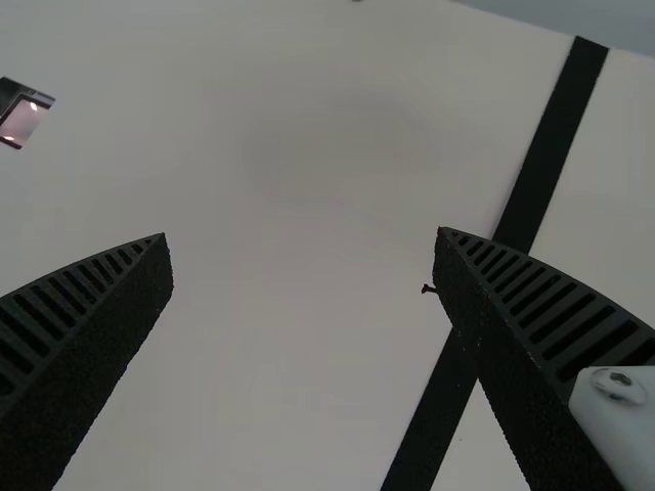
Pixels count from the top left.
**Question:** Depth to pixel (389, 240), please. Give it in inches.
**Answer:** Approx. 10.2 inches

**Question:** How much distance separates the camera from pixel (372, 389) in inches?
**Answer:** Approx. 9.4 inches

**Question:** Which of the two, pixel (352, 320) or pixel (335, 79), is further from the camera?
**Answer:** Pixel (335, 79)

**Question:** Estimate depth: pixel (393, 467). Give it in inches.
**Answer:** Approx. 8.9 inches

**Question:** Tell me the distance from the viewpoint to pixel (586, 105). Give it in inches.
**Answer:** Approx. 10.5 inches

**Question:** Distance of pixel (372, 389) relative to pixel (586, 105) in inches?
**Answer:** Approx. 9.2 inches

